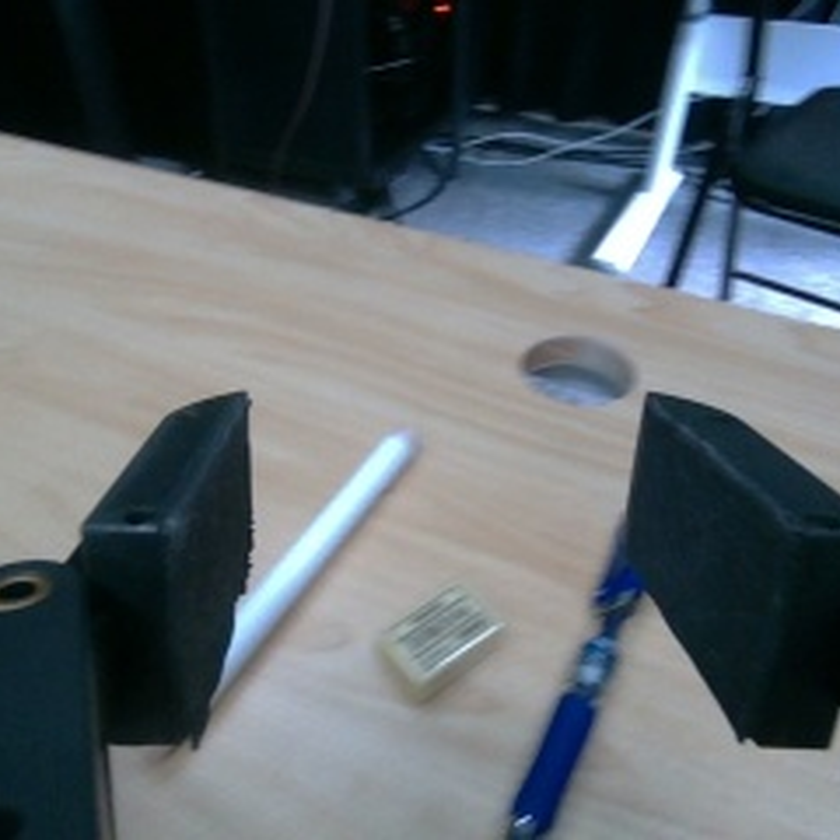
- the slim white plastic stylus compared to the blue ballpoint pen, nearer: The blue ballpoint pen.
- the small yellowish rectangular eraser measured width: 0.022 meters.
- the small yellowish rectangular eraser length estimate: 0.034 meters.
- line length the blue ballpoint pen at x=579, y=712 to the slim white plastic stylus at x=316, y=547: 0.096 meters.
